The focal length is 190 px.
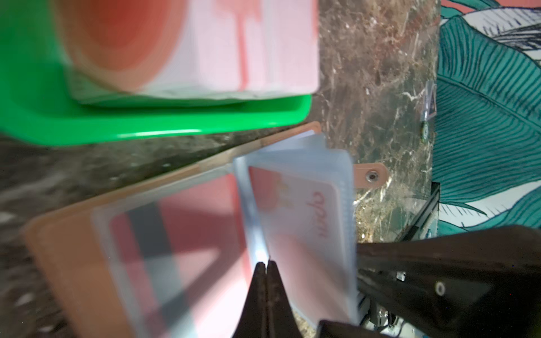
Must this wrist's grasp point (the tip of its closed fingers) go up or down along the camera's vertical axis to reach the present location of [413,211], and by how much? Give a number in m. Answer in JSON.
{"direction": "down", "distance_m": 0.034}

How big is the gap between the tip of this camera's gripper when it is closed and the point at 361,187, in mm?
110

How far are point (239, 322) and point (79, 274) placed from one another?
65 mm

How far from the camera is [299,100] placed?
8.5 centimetres

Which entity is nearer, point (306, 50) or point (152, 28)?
point (152, 28)

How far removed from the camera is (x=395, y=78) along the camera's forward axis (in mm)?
252

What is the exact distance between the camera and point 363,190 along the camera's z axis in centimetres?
22.0

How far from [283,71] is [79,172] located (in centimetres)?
8.4

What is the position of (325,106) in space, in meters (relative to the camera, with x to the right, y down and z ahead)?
(0.051, -0.046, 0.161)

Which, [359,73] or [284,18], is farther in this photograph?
[359,73]

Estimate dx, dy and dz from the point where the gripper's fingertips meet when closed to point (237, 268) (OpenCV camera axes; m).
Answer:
(-0.017, 0.008, 0.019)

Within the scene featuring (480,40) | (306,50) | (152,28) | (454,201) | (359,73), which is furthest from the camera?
(454,201)

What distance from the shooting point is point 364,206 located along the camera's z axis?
225 mm

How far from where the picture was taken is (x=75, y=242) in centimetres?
7.2

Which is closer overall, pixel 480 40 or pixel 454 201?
pixel 480 40

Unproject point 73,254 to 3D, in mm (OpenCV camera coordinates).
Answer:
(-72, 32, 71)

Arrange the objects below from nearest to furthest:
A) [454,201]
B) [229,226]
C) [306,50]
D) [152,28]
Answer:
1. [152,28]
2. [306,50]
3. [229,226]
4. [454,201]

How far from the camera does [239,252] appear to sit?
0.372ft

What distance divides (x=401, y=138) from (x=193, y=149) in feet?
1.005

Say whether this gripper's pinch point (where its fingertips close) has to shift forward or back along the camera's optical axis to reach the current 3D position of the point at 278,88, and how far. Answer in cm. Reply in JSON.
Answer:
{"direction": "back", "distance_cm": 2.5}

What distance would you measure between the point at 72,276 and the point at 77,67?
72mm

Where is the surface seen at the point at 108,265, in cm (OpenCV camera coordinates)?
(-6.4, 3.9, 7.8)

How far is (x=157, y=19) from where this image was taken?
0.168ft

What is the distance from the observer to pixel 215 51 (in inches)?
2.11

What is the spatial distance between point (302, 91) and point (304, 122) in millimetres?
70

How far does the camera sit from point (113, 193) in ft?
0.253
